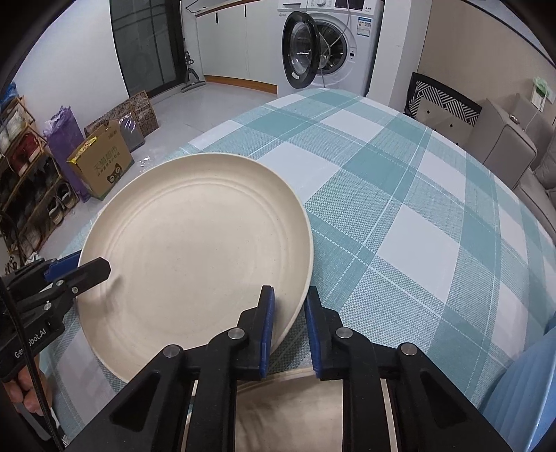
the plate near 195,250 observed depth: 155 mm
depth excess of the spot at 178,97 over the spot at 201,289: 1370 mm
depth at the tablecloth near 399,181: 206 mm
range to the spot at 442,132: 1099 mm
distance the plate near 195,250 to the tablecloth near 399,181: 214 mm
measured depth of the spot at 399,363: 59 mm
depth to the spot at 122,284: 135 mm
